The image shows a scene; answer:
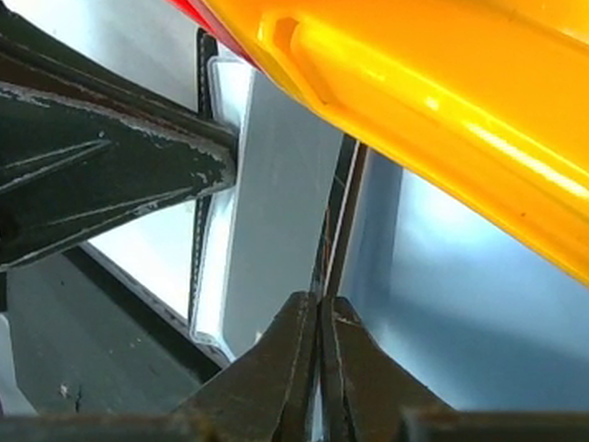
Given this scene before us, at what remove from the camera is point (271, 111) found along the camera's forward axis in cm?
16.8

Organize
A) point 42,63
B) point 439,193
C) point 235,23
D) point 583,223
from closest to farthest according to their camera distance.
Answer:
point 583,223 → point 235,23 → point 439,193 → point 42,63

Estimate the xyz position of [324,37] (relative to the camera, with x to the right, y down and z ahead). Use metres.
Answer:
(0.005, -0.028, 0.098)

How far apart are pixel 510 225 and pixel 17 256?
0.540ft

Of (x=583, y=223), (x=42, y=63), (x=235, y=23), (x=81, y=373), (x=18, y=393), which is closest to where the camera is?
(x=583, y=223)

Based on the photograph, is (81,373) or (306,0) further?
(81,373)

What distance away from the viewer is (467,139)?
0.280 ft

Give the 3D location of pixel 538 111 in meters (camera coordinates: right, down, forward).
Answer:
(0.032, -0.014, 0.083)

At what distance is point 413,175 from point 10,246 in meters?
0.132

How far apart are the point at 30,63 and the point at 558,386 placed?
0.515 feet

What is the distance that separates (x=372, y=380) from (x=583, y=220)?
3.6 cm

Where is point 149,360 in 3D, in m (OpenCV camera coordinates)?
(-0.063, 0.061, 0.287)

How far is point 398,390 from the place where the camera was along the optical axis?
0.087 metres

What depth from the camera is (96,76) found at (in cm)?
18.8

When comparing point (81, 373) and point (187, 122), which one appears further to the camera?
point (81, 373)

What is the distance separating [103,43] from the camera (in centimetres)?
25.3

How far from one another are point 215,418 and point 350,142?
0.087 meters

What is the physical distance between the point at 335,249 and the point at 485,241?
3.7 centimetres

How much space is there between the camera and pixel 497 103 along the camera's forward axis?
3.28 inches

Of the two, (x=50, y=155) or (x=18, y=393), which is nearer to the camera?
(x=50, y=155)

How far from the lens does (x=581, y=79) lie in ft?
0.311

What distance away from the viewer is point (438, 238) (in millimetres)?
139

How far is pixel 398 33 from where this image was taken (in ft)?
0.323
